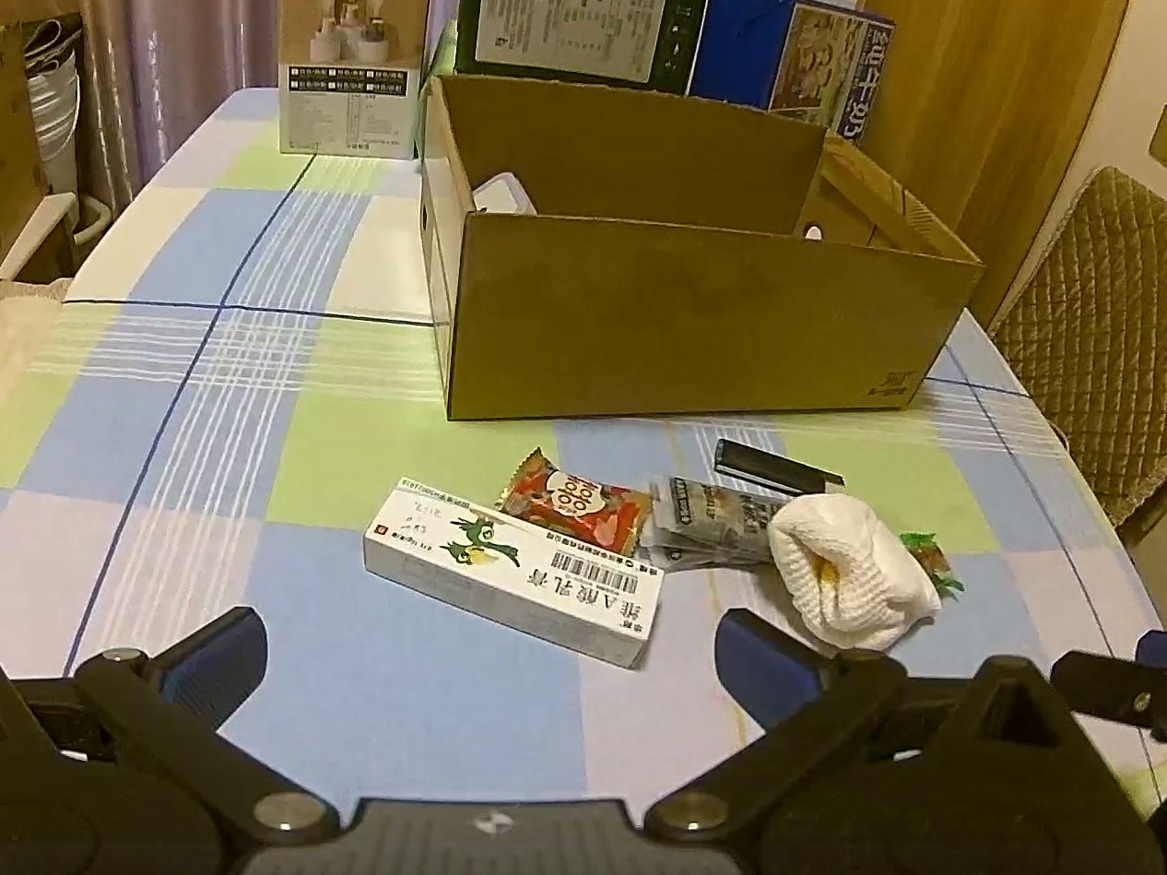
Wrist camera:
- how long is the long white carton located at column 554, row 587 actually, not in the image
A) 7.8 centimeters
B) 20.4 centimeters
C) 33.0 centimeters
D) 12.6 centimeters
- D)
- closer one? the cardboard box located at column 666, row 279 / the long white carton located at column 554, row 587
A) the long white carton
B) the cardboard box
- A)
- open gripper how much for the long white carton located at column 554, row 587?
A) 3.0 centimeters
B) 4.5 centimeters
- B)
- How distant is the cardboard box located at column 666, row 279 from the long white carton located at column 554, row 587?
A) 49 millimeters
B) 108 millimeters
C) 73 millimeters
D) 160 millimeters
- D)
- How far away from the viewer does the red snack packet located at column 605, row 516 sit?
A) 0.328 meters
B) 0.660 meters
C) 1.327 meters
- A)
